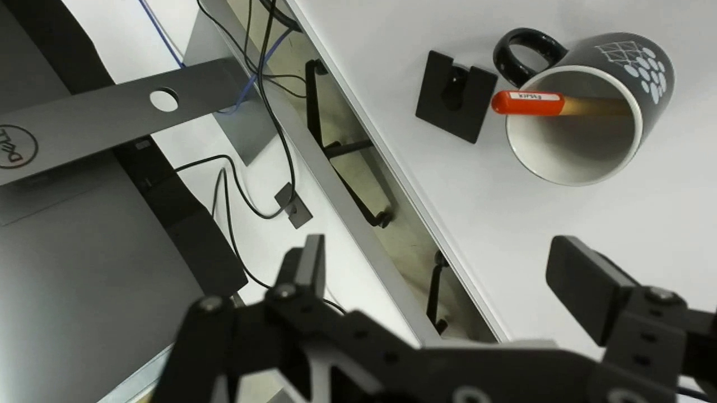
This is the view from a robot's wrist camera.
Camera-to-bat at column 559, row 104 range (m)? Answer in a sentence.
The bat at column 559, row 104 sits about 0.276 m away.
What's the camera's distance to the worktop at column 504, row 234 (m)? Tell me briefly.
0.454 m from the camera.
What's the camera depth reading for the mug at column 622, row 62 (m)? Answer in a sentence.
It's 0.256 m away.
